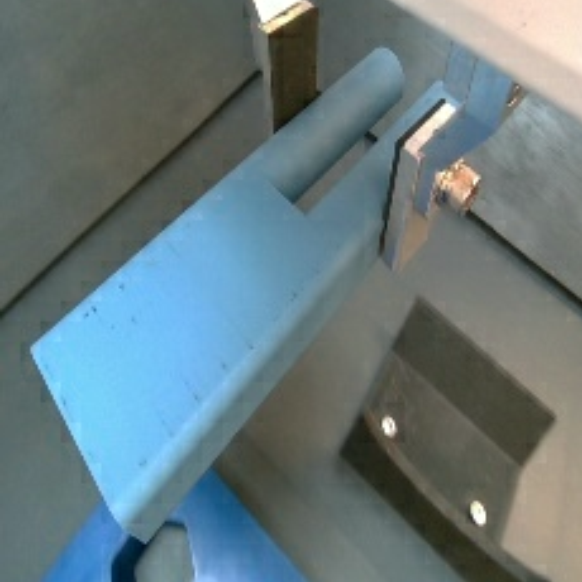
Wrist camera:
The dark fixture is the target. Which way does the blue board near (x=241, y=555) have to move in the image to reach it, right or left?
right

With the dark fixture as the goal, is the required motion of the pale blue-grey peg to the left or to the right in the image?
right

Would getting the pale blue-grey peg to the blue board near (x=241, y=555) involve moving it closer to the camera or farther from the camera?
farther

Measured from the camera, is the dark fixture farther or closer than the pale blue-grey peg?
farther

